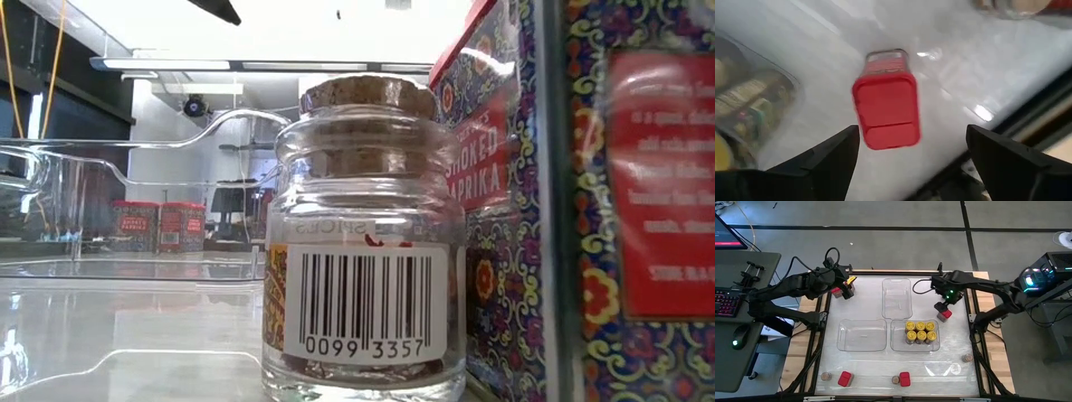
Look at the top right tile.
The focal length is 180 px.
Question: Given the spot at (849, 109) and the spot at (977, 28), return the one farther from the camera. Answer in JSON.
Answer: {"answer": "spot at (849, 109)"}

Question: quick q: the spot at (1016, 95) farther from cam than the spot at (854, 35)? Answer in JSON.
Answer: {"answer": true}

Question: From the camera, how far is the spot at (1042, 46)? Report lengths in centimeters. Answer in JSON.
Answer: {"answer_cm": 20.0}

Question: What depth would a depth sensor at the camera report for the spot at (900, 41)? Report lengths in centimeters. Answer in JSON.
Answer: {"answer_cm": 19.6}

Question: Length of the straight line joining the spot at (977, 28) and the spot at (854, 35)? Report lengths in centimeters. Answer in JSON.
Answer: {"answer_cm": 12.9}

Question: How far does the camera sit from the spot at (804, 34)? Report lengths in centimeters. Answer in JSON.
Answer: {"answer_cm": 19.1}

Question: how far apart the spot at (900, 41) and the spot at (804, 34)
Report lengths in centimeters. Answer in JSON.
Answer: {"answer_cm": 10.0}

